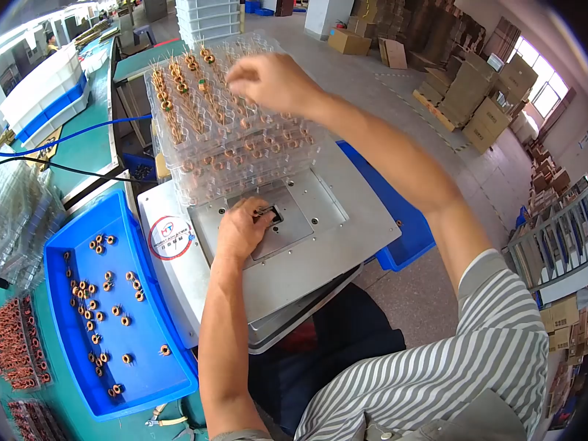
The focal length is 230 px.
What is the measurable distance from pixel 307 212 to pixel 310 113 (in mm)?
261

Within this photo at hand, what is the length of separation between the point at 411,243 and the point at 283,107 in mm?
574

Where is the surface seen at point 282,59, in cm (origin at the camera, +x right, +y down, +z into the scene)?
(-1.0, -18.9, 21.5)

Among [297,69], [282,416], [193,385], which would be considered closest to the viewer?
[297,69]

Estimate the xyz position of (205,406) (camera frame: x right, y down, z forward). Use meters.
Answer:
(-0.124, 0.269, 0.224)

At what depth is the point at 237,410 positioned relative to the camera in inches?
8.51

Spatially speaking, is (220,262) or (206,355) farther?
(220,262)

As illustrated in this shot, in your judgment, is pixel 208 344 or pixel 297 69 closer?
pixel 297 69

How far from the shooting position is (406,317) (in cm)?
109.2

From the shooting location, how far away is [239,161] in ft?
1.242

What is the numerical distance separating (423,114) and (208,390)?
2651mm

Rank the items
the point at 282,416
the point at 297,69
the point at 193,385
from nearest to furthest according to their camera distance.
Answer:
the point at 297,69 → the point at 193,385 → the point at 282,416

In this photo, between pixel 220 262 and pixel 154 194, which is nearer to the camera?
pixel 220 262

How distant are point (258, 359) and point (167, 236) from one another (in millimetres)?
395

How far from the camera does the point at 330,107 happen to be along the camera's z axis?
0.235 meters

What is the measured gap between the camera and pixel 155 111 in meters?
0.297

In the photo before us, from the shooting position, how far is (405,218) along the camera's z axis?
25.66 inches

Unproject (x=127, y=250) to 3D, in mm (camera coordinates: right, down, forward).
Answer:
(-365, 61, 393)

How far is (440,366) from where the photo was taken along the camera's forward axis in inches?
7.21

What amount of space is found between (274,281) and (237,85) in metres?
0.324

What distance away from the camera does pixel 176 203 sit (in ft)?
1.409

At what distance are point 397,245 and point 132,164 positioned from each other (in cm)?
165.0

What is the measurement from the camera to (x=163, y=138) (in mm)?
303
